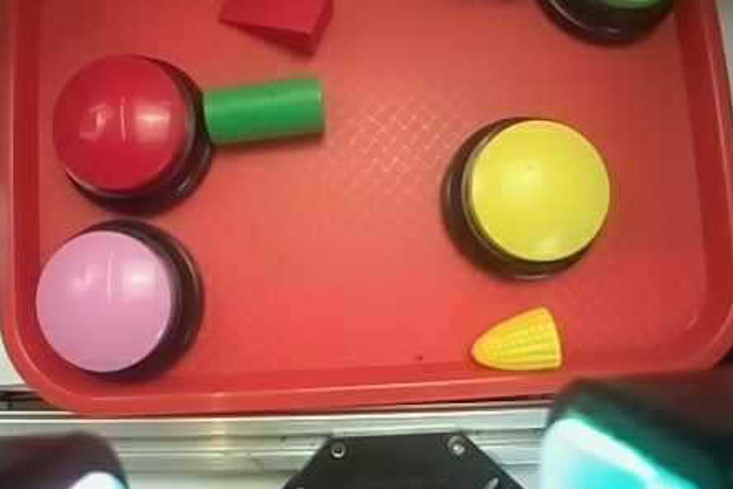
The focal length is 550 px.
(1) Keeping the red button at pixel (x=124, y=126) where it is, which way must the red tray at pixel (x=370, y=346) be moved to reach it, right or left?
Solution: Left.
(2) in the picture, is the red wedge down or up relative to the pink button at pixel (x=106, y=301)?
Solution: Up.
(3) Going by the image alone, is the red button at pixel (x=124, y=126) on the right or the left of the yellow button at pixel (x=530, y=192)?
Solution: Left.
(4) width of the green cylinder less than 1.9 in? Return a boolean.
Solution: True
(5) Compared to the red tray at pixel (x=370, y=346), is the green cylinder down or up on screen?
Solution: Up.
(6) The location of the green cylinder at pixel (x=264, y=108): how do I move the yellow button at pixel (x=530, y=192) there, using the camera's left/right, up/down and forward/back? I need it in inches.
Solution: Left: 5 in, up: 2 in and forward: 0 in.
